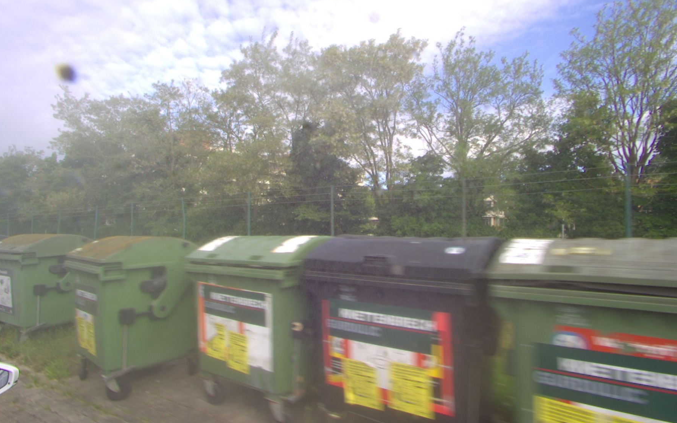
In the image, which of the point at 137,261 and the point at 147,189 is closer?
the point at 137,261

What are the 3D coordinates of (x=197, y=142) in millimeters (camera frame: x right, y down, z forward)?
(-11611, -5447, 31349)

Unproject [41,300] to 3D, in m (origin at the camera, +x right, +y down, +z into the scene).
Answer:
(-3.92, 1.13, 5.01)

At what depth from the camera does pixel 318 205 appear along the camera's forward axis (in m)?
23.6

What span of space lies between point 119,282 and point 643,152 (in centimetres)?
1992

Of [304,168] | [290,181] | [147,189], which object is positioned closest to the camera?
[304,168]

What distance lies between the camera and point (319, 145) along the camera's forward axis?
21.1 meters

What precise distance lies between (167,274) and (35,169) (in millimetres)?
64036

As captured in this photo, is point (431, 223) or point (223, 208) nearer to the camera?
point (431, 223)

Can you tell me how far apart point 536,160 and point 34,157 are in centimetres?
6312

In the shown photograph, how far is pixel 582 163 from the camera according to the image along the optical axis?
19.3m

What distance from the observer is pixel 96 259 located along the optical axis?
10.7 ft

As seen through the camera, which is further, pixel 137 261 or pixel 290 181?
pixel 290 181

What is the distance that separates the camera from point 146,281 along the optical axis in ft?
11.4

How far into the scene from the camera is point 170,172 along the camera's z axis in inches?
1378

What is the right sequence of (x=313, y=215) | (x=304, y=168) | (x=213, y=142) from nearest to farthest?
(x=313, y=215) → (x=304, y=168) → (x=213, y=142)

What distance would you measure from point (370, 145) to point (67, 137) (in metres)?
30.7

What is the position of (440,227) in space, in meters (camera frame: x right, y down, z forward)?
(5.11, 0.74, 18.43)

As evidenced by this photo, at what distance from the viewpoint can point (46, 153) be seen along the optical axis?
185 ft

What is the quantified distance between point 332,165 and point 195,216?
1449 centimetres

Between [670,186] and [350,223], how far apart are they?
629 inches

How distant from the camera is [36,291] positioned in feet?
16.2

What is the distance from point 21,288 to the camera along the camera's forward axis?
489 centimetres
